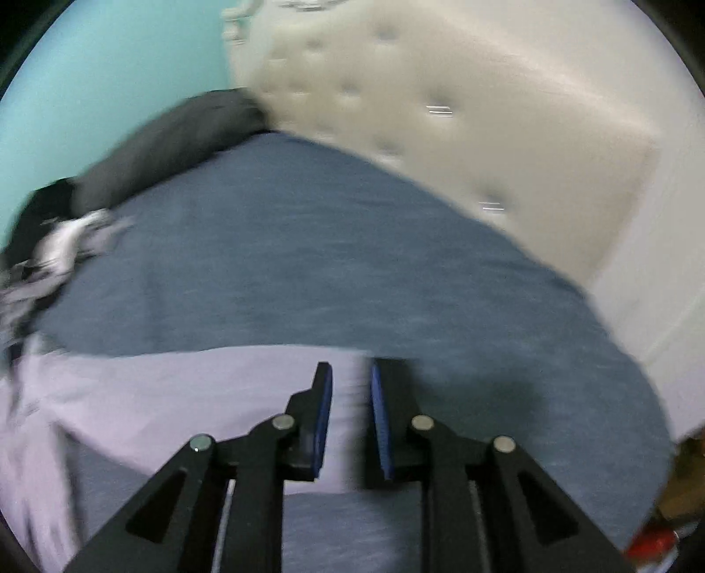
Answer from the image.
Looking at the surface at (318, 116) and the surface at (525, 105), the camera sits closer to the surface at (525, 105).
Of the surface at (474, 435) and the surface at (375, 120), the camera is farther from the surface at (375, 120).
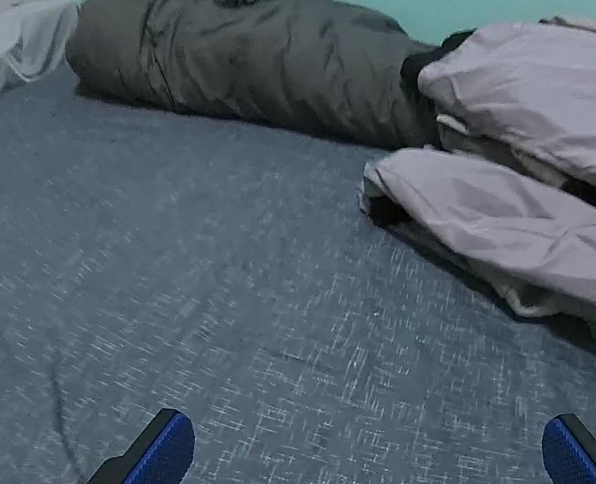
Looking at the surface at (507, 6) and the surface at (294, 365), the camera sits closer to the surface at (294, 365).
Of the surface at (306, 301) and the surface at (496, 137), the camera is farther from the surface at (496, 137).
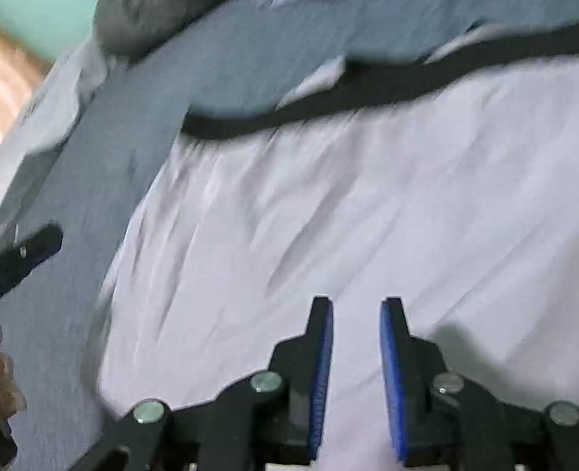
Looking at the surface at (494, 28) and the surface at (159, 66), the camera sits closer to the surface at (494, 28).
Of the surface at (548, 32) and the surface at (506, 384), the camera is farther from the surface at (548, 32).
